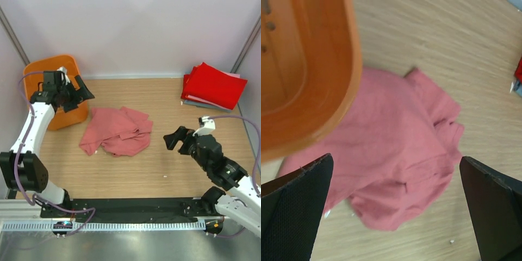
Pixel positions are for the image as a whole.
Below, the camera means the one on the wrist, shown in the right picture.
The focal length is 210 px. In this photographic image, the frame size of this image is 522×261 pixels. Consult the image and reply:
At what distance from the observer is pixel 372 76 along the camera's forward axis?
30.5 cm

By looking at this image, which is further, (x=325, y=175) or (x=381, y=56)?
(x=381, y=56)

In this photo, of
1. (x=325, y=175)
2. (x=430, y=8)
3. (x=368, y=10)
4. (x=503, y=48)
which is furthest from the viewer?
(x=503, y=48)

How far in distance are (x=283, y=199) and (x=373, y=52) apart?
306 millimetres

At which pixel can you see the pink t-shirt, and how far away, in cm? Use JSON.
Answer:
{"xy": [392, 157], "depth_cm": 33.5}

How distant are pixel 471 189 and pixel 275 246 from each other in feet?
0.327

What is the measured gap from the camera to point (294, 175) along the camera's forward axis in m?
0.104

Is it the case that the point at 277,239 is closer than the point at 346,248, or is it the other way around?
the point at 277,239

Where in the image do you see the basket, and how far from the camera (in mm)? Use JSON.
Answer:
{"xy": [294, 81], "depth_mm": 280}

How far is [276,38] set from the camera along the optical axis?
0.263m

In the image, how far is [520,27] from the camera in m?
0.532

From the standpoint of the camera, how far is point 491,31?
47.8 centimetres

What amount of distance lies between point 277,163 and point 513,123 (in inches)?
22.83

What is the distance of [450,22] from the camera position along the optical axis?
0.416 metres

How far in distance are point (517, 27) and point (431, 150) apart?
1.371ft

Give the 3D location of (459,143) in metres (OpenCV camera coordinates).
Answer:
(0.157, 0.030, 0.485)

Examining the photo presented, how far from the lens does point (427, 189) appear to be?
41.4cm

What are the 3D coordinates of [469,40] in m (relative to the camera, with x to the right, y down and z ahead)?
(0.168, -0.194, 0.449)

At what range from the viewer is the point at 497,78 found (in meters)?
0.517
